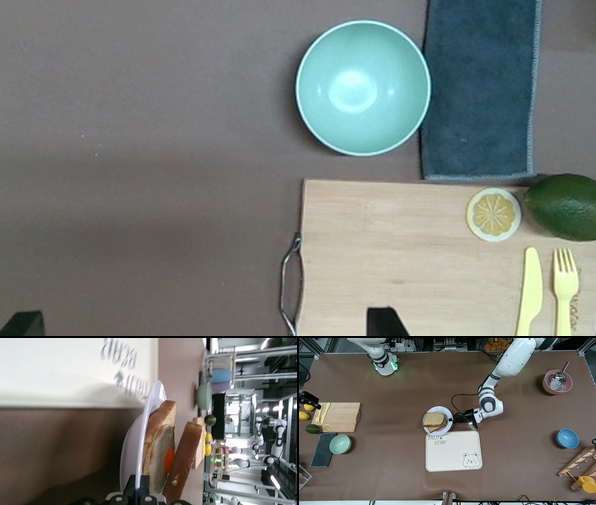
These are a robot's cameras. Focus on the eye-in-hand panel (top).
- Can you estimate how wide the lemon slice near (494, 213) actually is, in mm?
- 59 millimeters
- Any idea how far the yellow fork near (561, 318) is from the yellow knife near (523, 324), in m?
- 0.042 meters
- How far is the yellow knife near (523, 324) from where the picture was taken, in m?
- 0.586 meters
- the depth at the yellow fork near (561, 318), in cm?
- 58.6 centimeters
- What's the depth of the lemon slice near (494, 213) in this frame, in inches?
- 22.8 inches
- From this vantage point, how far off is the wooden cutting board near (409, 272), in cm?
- 58.4 centimeters
